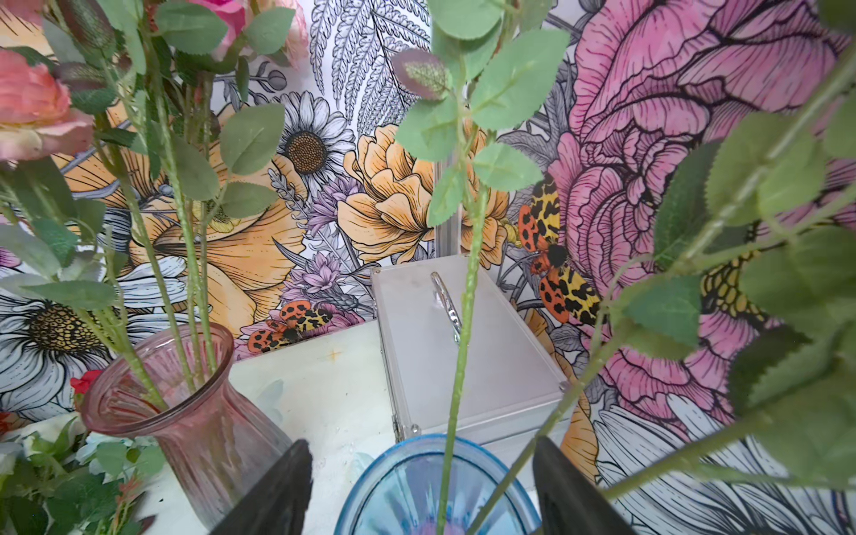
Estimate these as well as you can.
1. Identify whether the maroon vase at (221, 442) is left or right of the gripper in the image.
Left.
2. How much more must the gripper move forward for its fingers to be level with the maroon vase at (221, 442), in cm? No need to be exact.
~11 cm.
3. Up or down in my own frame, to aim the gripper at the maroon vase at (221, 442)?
Down.
